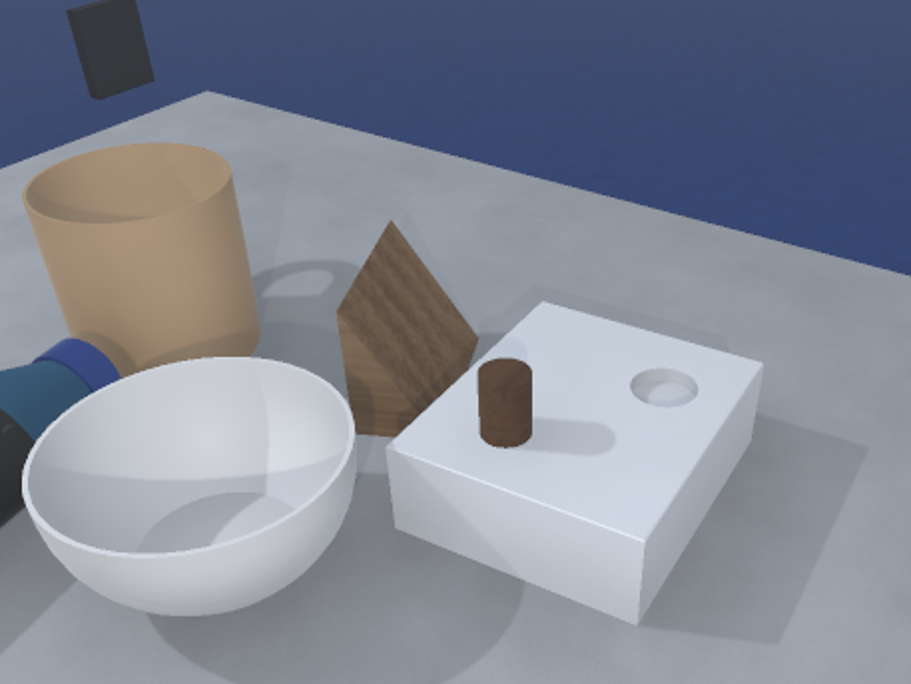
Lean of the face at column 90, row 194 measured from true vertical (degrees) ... 0 degrees
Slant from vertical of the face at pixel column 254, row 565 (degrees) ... 7 degrees
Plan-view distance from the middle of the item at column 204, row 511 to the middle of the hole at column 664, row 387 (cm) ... 15.2 cm
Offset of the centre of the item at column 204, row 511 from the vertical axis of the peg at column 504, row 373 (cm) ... 9.4 cm
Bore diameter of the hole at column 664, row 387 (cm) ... 2.3 cm
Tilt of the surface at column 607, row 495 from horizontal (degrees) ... 0 degrees
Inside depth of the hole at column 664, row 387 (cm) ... 0.5 cm
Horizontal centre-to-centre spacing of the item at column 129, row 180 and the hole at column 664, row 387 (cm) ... 21.6 cm
